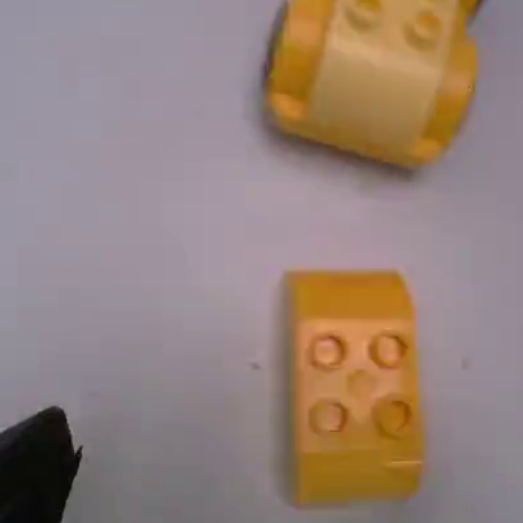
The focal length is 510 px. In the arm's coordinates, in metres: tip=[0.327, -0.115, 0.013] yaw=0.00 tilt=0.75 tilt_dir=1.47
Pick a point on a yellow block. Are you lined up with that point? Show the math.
Yellow block: pixel (359, 388)
Where the gripper would land, going straight down: (309, 426)
Gap right in the image ≈ 0.013 m
Gap up in the image ≈ 0.009 m
Image right, in the arm's axes = (cos(yaw), sin(yaw)) = (cos(0.00), sin(0.00)) = (1.000, 0.000)
Image up, in the arm's axes = (-sin(yaw), cos(yaw)) = (0.000, 1.000)
Move = gap right × image right + gap up × image up = 0.013 × (1.000, 0.000) + 0.009 × (0.000, 1.000) = (0.013, 0.009) m
Goal = tip + move = (0.327, -0.115) + (0.013, 0.009) = (0.340, -0.106) m
Distance to move = √(0.013² + 0.009²) = 0.016 m
Lined up (within 0.02 m)? 0.016 < 0.02, so yes
